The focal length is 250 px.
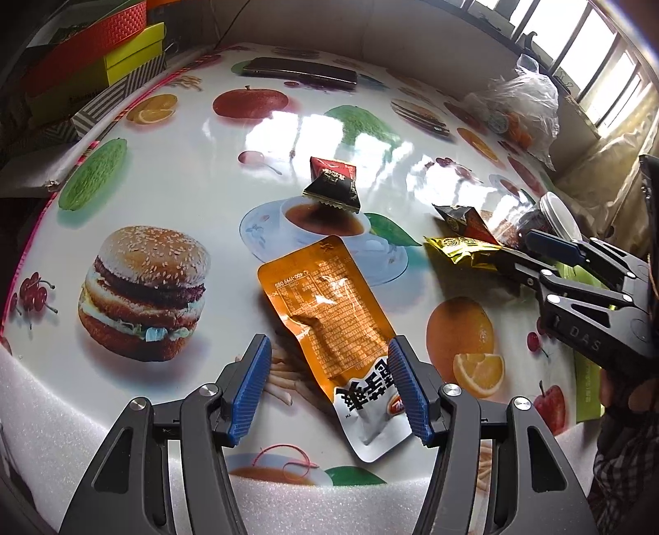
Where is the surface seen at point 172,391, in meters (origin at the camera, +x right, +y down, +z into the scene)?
(-0.080, 0.059, 0.103)

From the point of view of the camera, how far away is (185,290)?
0.413 ft

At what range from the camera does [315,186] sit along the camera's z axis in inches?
6.22

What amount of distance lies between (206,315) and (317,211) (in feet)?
0.318

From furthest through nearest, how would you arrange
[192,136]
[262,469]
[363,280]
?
[192,136], [363,280], [262,469]

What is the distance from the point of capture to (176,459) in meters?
0.086

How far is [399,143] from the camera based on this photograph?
0.765 ft

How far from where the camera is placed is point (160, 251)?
0.429ft

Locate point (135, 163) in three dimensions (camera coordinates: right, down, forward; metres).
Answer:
(-0.163, -0.096, 0.153)

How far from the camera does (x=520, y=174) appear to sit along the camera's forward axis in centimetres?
30.7

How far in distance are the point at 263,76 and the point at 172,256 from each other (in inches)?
11.26

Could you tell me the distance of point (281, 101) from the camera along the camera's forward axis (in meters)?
0.226

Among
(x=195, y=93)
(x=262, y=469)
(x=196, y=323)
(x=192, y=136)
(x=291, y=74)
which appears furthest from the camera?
(x=291, y=74)

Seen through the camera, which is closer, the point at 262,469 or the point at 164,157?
the point at 262,469

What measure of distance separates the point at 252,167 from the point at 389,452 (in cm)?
21.1

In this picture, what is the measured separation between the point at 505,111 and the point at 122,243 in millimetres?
618

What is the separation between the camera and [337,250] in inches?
5.82

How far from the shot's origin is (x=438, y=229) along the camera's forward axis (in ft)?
0.617

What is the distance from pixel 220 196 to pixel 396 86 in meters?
0.371

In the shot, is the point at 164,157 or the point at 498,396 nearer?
the point at 498,396

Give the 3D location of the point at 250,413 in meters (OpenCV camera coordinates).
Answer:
(-0.029, 0.051, 0.082)

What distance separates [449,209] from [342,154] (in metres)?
0.102
